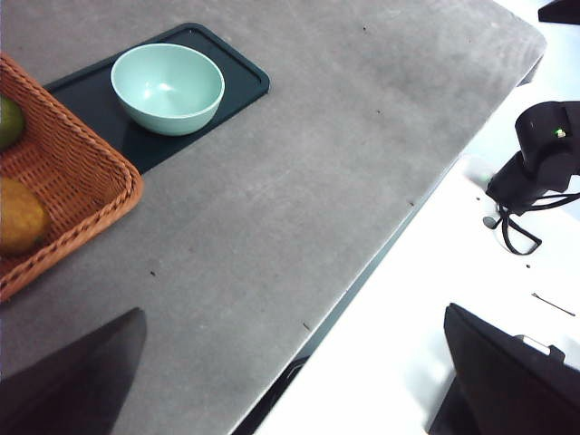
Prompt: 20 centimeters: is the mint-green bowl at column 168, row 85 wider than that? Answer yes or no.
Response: No.

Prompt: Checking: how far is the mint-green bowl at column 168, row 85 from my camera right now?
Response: 52.3 centimeters.

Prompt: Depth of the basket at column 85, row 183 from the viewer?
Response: 41.2 centimeters.

